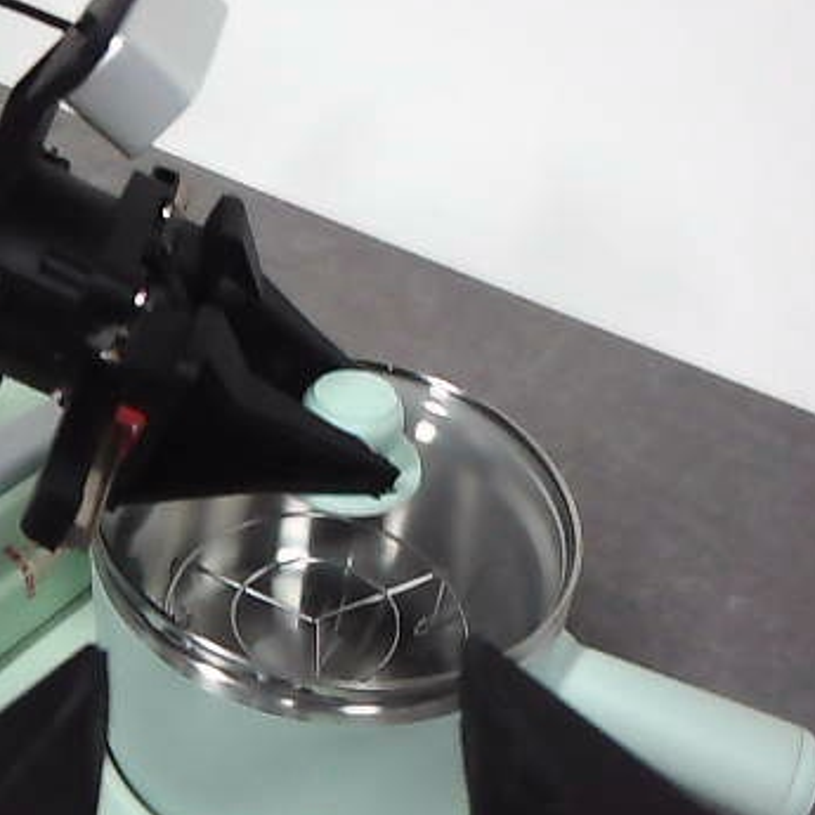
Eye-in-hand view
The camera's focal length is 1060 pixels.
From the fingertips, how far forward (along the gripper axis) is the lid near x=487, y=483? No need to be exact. Around 24 cm
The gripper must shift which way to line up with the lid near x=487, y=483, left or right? Right
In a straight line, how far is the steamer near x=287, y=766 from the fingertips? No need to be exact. Around 20 cm
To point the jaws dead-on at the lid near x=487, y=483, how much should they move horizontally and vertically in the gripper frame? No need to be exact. Right: 7 cm and down: 8 cm
